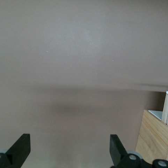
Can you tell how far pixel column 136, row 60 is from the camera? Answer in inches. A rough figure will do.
23 inches or so.

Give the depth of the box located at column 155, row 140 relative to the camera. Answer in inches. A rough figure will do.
The box located at column 155, row 140 sits about 20 inches away.

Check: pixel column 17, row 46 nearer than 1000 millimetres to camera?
Yes

